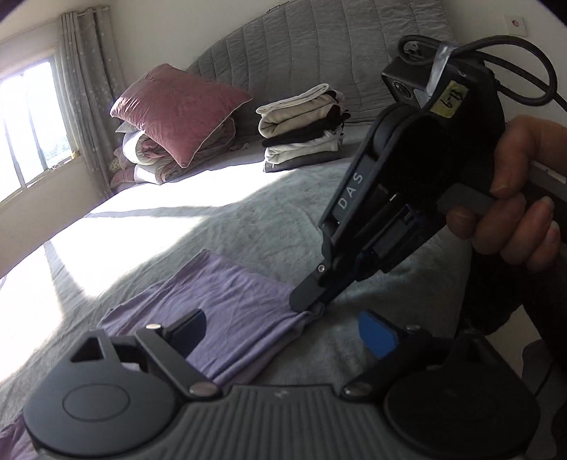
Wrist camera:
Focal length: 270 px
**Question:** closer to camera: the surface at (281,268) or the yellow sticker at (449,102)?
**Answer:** Going with the yellow sticker at (449,102).

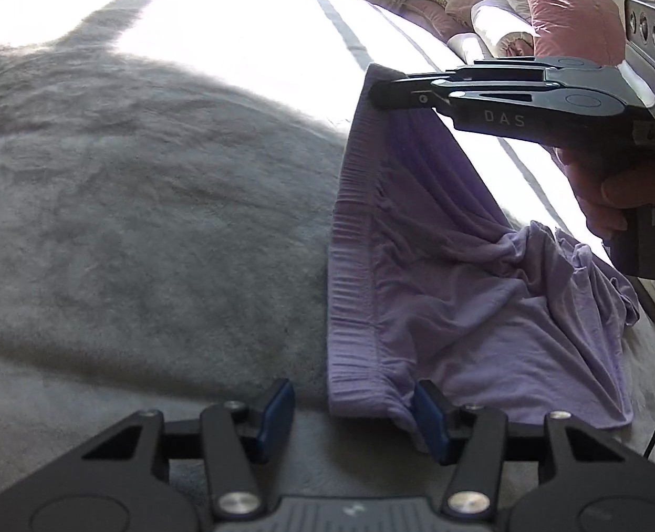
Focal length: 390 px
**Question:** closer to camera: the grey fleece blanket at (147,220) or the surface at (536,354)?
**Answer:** Going with the grey fleece blanket at (147,220).

